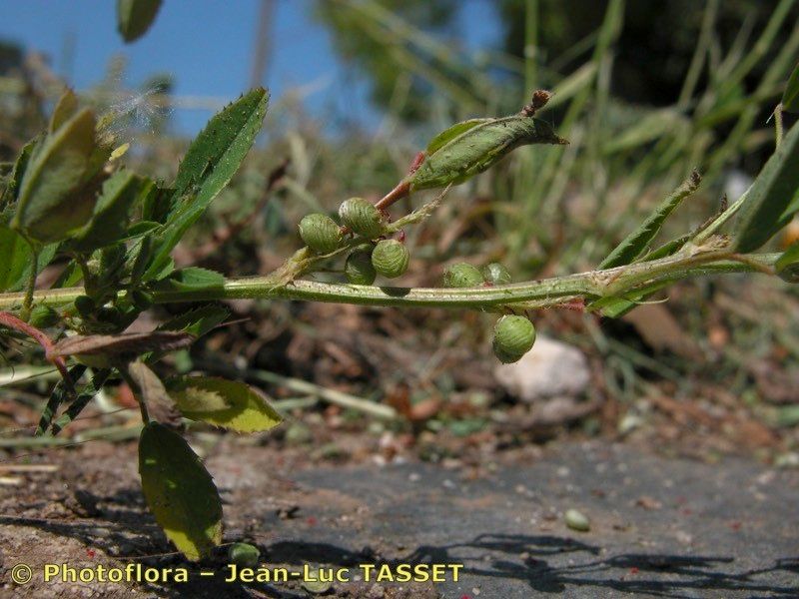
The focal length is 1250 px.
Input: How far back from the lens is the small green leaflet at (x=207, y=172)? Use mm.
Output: Estimated at 102 mm.
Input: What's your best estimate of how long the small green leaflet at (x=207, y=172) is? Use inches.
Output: Around 0.7 in, longest side.
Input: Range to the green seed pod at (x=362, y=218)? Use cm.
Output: About 9.4 cm.
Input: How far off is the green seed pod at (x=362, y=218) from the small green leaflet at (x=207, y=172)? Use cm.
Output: Close to 1.6 cm.
